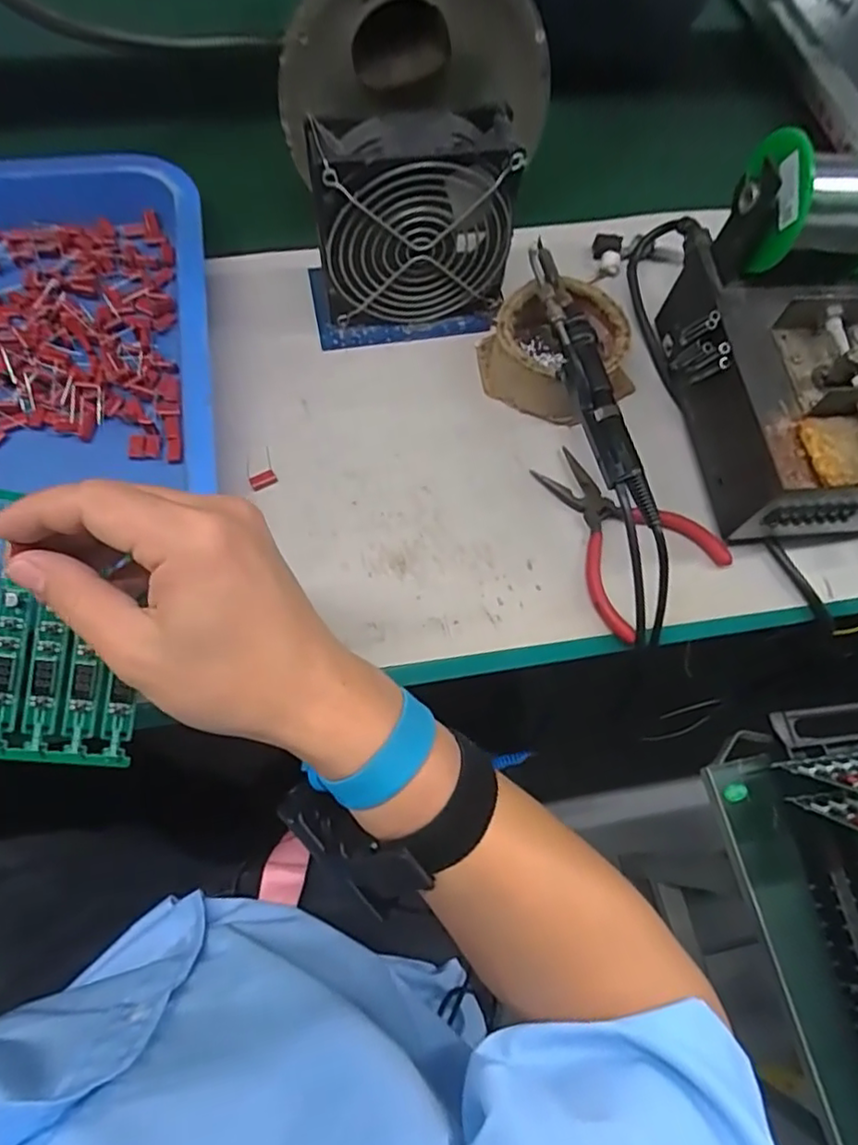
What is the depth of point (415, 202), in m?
0.38
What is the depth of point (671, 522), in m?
0.39
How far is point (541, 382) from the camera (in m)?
0.40
